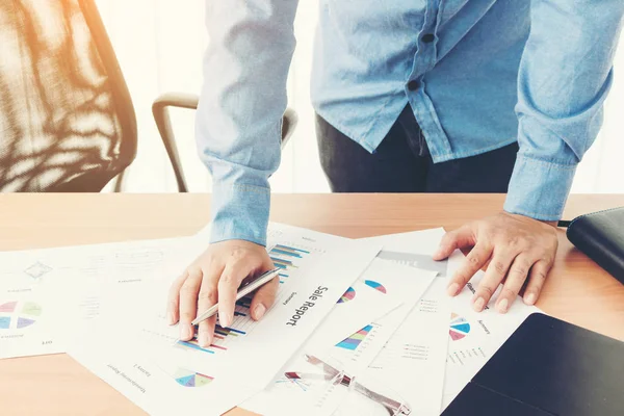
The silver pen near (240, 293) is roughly 0.011m across.
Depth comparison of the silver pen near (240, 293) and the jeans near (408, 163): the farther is the jeans.
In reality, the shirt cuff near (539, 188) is 0.111m wide.
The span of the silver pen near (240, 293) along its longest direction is 0.125m.
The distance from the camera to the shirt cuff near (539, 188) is 1.197m.
